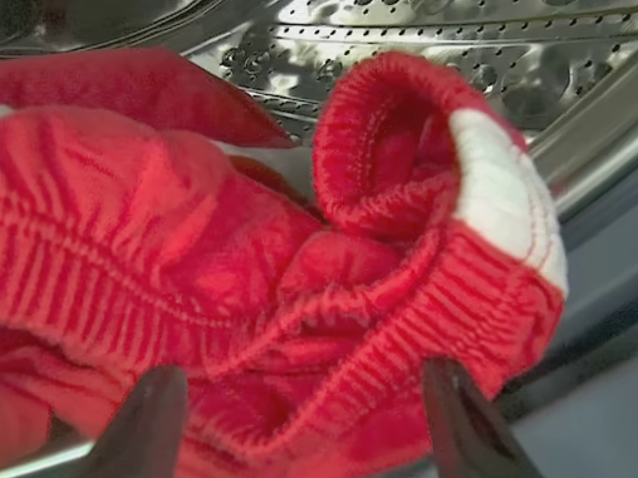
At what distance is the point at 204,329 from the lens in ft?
0.342

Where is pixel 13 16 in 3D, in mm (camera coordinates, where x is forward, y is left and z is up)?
(324, 159, 116)

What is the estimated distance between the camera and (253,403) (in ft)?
0.330

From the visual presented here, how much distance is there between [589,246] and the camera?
0.106m

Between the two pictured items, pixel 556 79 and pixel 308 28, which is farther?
pixel 308 28

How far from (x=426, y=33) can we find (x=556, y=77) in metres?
0.066

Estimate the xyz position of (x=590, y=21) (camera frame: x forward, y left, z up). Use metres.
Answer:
(0.226, -0.099, 0.079)

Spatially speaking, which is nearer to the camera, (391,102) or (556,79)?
(391,102)

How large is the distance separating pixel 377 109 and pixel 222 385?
56 millimetres

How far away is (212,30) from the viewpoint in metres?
0.349

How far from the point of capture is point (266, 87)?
1.066ft

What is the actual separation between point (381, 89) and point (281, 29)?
23.8cm

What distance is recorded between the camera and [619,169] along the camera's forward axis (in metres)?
0.103

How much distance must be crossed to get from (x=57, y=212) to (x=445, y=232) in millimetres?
57

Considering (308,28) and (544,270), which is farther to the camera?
(308,28)

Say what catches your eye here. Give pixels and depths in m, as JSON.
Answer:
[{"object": "bunched red clothes", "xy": [123, 245], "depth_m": 0.099}, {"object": "thick ribbed cuff", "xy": [456, 272], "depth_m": 0.088}]

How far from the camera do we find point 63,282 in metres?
0.093

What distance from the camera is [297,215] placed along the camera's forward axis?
4.44 inches
